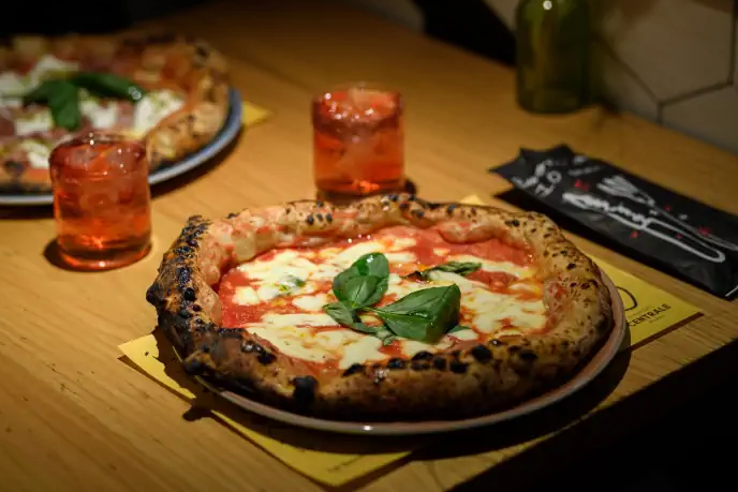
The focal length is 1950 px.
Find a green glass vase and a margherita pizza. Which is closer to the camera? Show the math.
Green glass vase: at (552, 44), depth: about 165.7 cm
Margherita pizza: at (383, 304), depth: about 130.6 cm
Comparison: 130.6 < 165.7
Closer: margherita pizza
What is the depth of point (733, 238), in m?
1.44
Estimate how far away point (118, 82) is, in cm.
170.2
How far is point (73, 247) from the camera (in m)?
1.45
